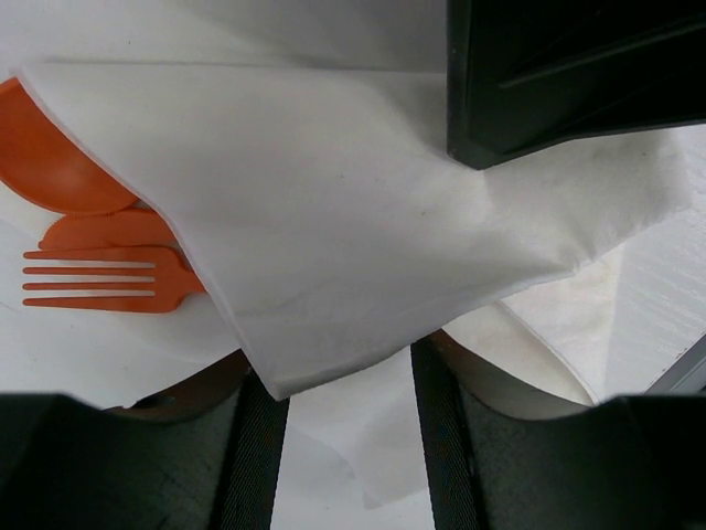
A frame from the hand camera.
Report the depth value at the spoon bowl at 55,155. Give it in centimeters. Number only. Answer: 12.7
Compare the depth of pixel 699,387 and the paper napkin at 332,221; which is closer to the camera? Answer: paper napkin at 332,221
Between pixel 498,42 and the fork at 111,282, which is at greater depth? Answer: fork at 111,282
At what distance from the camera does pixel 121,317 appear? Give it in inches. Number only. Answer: 5.7
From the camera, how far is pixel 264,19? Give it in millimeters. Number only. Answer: 107
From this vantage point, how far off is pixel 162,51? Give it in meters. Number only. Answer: 0.111
